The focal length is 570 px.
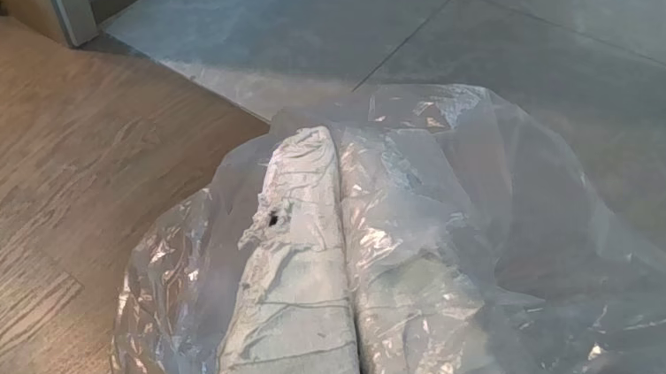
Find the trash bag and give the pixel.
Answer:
(512,258)

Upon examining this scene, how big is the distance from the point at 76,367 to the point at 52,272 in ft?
0.563

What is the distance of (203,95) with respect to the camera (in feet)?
3.718

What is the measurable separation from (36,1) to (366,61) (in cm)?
72.2

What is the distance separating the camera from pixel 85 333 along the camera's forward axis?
807 mm

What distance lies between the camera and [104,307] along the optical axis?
0.835 m

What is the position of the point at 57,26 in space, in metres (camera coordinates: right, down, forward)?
(-0.600, -0.349, 1.178)

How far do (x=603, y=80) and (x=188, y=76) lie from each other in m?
0.857

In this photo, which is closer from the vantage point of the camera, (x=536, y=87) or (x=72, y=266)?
(x=72, y=266)

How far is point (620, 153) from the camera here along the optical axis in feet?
3.524

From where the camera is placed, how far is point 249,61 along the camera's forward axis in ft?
3.961

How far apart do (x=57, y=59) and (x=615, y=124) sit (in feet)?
3.777

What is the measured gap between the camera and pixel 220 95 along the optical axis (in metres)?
1.135

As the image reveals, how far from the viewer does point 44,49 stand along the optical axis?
121.3 centimetres

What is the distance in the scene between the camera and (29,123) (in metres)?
1.069

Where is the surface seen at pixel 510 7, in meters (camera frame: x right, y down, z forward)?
(0.411, -0.420, 1.361)

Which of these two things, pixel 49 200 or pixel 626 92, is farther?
pixel 626 92
